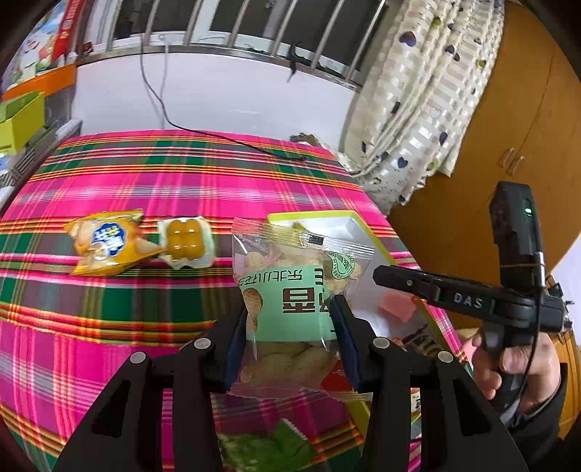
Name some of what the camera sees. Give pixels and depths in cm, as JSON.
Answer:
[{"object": "plaid cloth", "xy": [182, 182], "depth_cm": 31.6}, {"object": "yellow chip packet", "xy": [105, 247], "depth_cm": 15.6}, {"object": "green label", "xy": [291, 291], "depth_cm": 9.7}]

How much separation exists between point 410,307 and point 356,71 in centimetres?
84.7

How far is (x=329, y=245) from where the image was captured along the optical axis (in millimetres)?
132

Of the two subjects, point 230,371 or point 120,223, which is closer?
point 230,371

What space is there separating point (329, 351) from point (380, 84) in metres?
0.782

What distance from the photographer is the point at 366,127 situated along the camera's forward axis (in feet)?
2.242

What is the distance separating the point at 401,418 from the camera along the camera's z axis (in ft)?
0.136

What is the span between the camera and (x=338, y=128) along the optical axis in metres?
0.762

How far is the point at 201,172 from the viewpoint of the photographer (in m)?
0.349

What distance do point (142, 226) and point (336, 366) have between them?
26.4 centimetres

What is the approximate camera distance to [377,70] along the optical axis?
523mm

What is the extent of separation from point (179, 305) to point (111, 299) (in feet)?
0.249

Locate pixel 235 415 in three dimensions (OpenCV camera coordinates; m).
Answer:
(-0.044, 0.142, 0.141)

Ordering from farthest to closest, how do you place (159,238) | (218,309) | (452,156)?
(452,156), (159,238), (218,309)

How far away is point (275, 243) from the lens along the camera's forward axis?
0.398 ft

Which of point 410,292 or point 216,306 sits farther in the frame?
point 216,306

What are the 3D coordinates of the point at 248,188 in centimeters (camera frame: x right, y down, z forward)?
(-6.5, -9.0, 35.4)

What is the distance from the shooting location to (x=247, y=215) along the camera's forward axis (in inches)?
12.18
